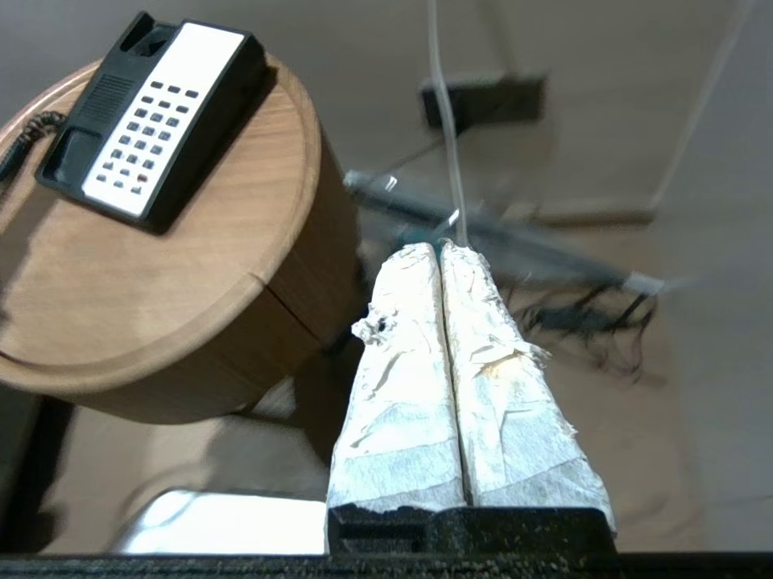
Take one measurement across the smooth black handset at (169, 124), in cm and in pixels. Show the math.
Physical span ≈ 13.3 cm
Opposite edges: (95, 75), (219, 157)
Apparent span = √((219 - 95)² + (157 - 75)²) = 149 px
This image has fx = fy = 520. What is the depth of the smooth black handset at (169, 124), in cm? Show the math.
Distance = focal length × physical span / apparent span = 520 × 13.3 / 149 = 46.4 cm
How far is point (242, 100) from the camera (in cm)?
45.0
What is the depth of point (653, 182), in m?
0.846
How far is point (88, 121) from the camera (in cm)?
44.4
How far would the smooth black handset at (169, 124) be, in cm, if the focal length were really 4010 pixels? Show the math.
Distance = focal length × physical span / apparent span = 4010 × 13.3 / 149 = 357.9 cm
